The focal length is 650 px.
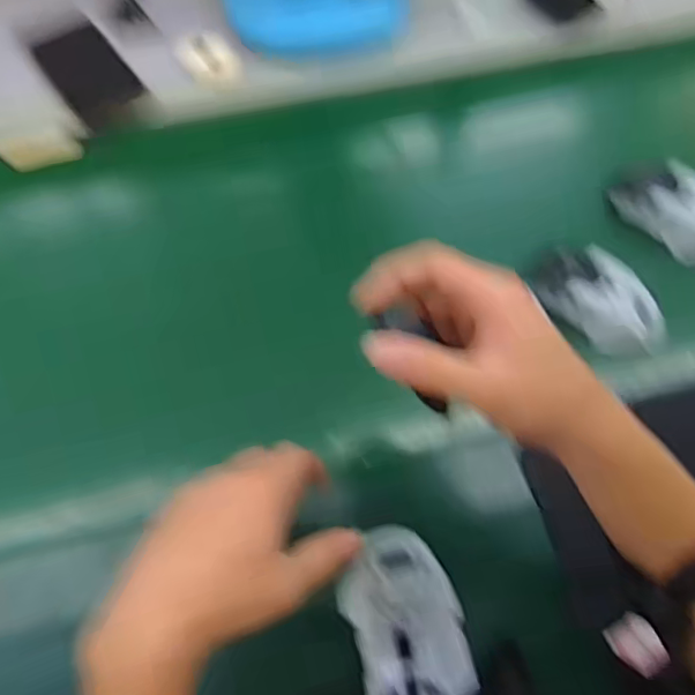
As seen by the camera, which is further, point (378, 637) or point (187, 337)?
point (187, 337)

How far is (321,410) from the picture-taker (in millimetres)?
892

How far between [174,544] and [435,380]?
0.148 meters

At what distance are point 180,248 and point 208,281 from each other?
0.178 feet

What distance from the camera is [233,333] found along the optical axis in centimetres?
87.6

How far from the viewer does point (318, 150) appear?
2.711 feet

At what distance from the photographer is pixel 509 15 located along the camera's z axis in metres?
0.737

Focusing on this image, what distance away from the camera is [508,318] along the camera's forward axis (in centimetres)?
32.3

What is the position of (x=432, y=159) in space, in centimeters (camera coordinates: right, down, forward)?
(11.6, -25.6, 88.6)

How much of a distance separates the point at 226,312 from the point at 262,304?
49mm

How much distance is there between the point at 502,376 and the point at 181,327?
61.1cm

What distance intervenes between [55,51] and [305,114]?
0.930ft

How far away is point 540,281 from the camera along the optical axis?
562 millimetres

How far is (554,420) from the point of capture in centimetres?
32.7

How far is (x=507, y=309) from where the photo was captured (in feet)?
1.061

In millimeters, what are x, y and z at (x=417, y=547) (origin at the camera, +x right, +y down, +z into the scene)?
(45, 130, 422)

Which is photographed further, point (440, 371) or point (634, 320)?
point (634, 320)

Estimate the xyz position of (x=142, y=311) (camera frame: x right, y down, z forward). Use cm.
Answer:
(-26.4, -4.7, 83.9)

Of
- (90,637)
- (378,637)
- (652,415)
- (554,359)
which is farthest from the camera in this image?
(652,415)

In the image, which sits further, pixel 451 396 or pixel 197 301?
pixel 197 301

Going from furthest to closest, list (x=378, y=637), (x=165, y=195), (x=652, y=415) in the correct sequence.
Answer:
(x=165, y=195), (x=652, y=415), (x=378, y=637)

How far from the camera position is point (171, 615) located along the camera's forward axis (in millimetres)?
282

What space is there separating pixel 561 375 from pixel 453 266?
0.077m
